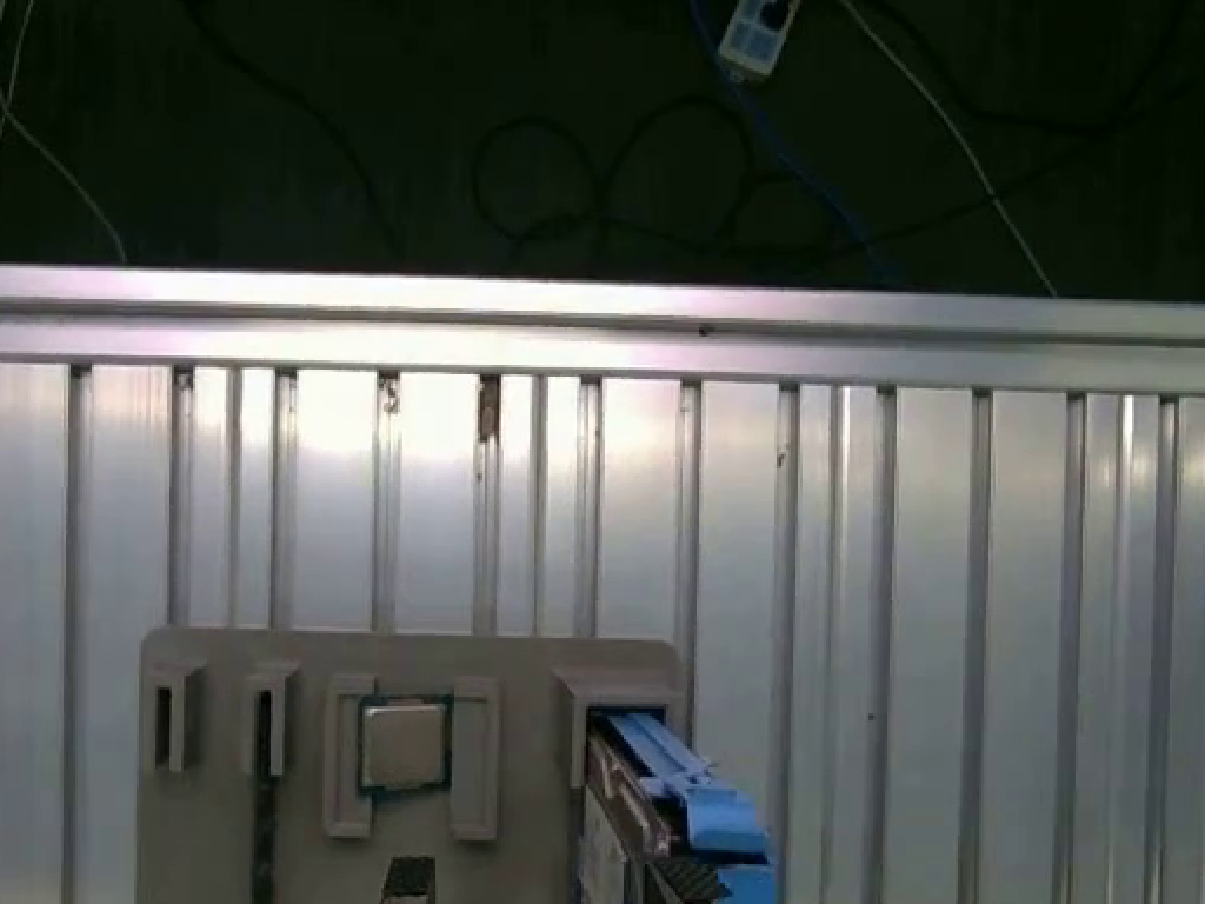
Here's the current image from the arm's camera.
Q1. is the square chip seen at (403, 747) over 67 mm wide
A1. No

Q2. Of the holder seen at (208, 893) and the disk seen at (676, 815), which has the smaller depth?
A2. The disk is closest.

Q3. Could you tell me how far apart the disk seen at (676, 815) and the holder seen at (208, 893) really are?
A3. It comes to 21.3 cm.

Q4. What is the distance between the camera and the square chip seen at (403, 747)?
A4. It's about 35.1 cm away.

